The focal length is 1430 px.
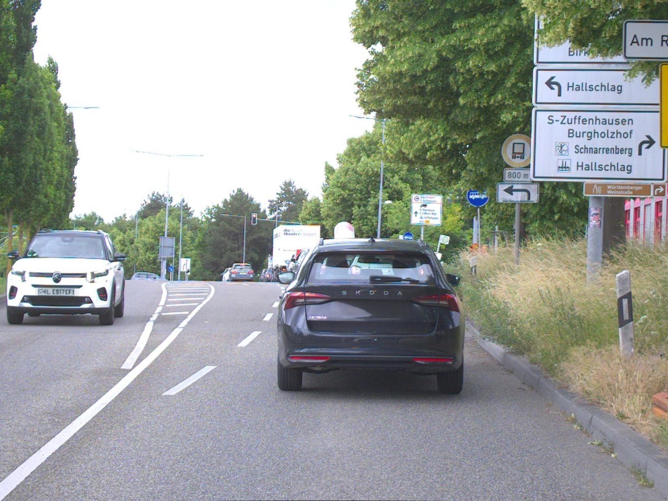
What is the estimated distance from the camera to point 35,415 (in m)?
11.8

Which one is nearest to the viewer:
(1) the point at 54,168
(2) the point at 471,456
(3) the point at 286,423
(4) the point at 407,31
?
(2) the point at 471,456

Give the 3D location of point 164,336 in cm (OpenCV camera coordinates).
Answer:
(-251, 126, 2113)

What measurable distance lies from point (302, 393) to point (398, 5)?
15159mm

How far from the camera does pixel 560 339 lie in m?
15.6

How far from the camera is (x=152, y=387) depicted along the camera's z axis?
1387 centimetres

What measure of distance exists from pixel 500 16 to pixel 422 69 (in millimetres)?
1652

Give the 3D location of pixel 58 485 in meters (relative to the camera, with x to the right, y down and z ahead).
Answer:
(-1.66, 1.40, 8.60)

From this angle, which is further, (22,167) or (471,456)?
(22,167)

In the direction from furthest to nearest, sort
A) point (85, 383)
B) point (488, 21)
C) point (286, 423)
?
point (488, 21), point (85, 383), point (286, 423)

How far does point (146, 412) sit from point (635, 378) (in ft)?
13.2

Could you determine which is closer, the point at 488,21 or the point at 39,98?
the point at 488,21

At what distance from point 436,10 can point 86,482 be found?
20513 millimetres

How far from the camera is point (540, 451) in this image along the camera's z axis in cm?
1021

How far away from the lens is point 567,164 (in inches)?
847

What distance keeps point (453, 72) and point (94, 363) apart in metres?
10.4

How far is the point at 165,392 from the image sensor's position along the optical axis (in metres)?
13.5

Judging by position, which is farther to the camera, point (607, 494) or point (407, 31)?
point (407, 31)

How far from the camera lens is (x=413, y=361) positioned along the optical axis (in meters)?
12.2

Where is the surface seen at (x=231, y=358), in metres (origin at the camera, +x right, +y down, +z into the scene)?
(-1.25, 1.30, 17.37)

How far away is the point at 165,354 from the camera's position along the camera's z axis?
17.8 meters

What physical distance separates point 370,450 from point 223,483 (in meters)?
1.72

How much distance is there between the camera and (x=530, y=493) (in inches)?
337
